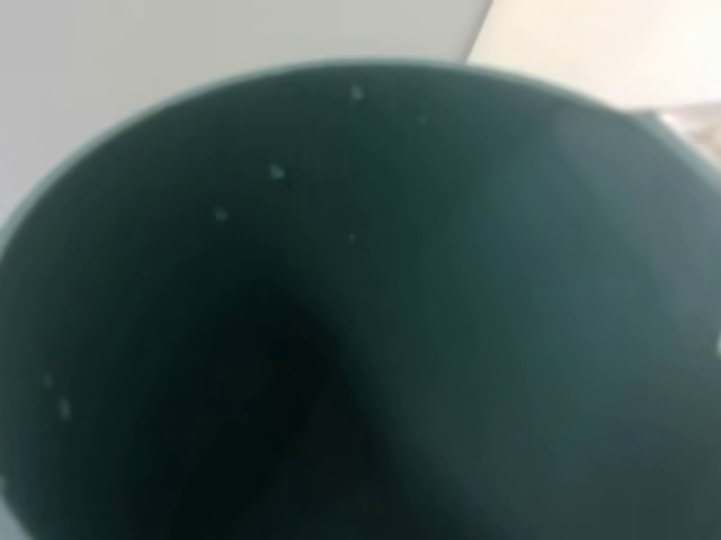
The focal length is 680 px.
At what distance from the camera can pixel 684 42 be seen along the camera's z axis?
0.219 metres

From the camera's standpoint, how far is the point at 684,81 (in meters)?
0.218

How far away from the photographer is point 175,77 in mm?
353

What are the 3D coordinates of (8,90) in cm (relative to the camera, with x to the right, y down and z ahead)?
(-17.5, -9.0, 33.7)

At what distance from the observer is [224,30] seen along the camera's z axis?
0.341 meters

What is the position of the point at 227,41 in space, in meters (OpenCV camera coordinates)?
(-0.070, -0.117, 0.345)

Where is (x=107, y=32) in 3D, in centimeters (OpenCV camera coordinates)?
(-12.3, -11.5, 32.8)

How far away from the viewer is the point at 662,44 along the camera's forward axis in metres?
0.227

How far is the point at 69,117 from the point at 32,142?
0.084 feet

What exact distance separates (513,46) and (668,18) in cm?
9.6

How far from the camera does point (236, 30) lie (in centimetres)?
34.3

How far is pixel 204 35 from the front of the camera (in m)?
0.340

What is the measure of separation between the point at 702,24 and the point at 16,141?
32.1cm

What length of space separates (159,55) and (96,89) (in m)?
0.037

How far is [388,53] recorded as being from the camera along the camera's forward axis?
37.2 centimetres

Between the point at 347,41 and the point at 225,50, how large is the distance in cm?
6.3

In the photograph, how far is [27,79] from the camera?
33.6 cm
